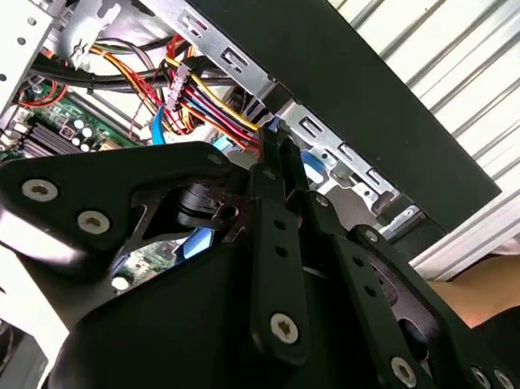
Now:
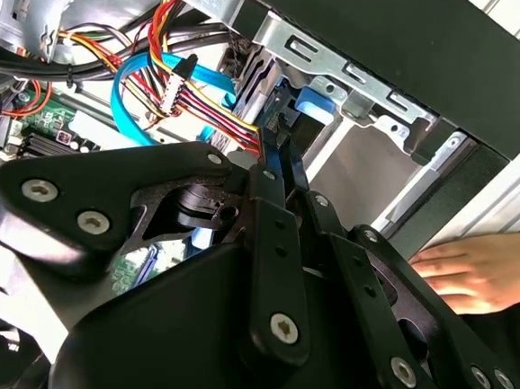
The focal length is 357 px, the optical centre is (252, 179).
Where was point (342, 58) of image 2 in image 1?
[339, 139]
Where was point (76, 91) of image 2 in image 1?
[88, 92]
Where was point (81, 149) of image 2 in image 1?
[82, 146]
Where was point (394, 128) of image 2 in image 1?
[367, 192]
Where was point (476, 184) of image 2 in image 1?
[420, 247]
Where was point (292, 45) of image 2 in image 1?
[304, 123]
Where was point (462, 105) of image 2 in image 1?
[420, 188]
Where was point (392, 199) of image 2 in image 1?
hidden
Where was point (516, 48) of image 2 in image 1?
[463, 157]
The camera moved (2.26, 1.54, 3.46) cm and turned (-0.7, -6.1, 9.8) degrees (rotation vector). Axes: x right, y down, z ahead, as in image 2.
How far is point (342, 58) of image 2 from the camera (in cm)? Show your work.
In image 1: (339, 139)
Lens distortion: small
Without the rotation = (339, 139) rotated by (0.7, 6.1, -9.8) degrees = (372, 115)
Shift in y = 115 - 58 = 57 px
Pixels from centre = 115 - 179 = -64 px
Depth = (focal length * move down - pixels from centre * move ahead) / shift = (357 * 1.54 - (-64) * 3.46) / 57 = (549.78 - (-221.44)) / 57 = 771.22 / 57 = 13.5 cm
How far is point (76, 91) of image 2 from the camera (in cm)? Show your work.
In image 1: (88, 92)
Lens distortion: small
Without the rotation = (88, 92) rotated by (0.7, 6.1, -9.8) degrees = (120, 116)
Shift in x = 120 - 76 = 44 px
Pixels from centre = 120 - 252 = -132 px
Depth = (focal length * move right - pixels from centre * move ahead) / shift = (357 * 2.26 - (-132) * 3.46) / 44 = (806.82 - (-456.72)) / 44 = 1263.54 / 44 = 28.7 cm
